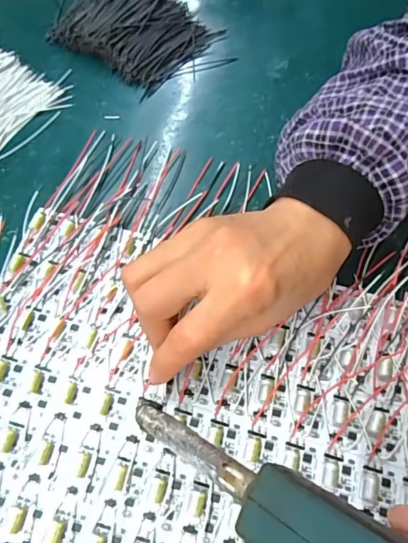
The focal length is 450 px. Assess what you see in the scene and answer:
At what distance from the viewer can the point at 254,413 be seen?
0.876ft

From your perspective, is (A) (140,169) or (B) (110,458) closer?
(B) (110,458)

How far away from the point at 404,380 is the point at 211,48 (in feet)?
1.04

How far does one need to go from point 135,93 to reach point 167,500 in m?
0.31

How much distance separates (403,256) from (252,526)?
0.23 meters

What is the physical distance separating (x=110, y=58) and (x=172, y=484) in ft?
1.11

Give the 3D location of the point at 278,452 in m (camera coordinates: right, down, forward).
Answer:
(0.042, 0.105, 0.258)

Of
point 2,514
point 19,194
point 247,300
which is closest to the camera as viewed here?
point 247,300

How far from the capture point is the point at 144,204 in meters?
0.33

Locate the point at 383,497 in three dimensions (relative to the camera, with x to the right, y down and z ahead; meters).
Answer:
(0.099, 0.126, 0.251)

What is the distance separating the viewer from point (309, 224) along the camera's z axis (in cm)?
25.3

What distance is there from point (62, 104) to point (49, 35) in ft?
0.27

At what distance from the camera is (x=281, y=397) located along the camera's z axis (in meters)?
0.27

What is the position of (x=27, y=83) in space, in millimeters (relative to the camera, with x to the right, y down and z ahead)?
(-147, -155, 378)

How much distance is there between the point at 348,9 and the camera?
44.9 centimetres

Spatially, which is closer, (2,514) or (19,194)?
(2,514)

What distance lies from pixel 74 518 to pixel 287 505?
145mm

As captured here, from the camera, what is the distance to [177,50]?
40.3 cm

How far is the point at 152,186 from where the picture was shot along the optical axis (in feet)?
1.11

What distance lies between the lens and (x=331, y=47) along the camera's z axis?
41.5 centimetres

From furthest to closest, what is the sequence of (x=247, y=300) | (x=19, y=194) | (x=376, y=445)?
(x=19, y=194), (x=376, y=445), (x=247, y=300)

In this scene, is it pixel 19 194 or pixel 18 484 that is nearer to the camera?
pixel 18 484

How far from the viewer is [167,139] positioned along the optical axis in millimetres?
359
